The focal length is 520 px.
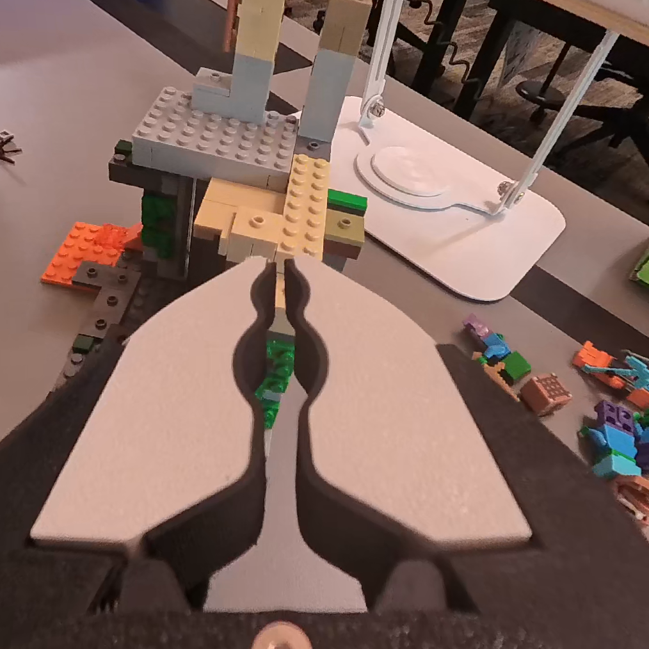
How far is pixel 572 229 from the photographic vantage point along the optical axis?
42.1 centimetres

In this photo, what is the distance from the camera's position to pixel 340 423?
0.266ft

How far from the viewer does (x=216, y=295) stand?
10.7 cm

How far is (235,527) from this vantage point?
0.072m

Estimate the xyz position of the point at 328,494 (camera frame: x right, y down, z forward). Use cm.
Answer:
(0.0, 2.3, 7.1)

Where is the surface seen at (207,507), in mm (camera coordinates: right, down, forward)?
(-16, 24, 68)

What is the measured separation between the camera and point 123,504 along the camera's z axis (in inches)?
2.64

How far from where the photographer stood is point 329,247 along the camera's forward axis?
0.199 metres

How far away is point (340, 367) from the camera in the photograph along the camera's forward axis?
0.092m

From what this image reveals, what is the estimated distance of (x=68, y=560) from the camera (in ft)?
0.199

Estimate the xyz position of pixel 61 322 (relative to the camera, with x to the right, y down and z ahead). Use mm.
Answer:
(-131, -1, 244)

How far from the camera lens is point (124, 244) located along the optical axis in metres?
0.276
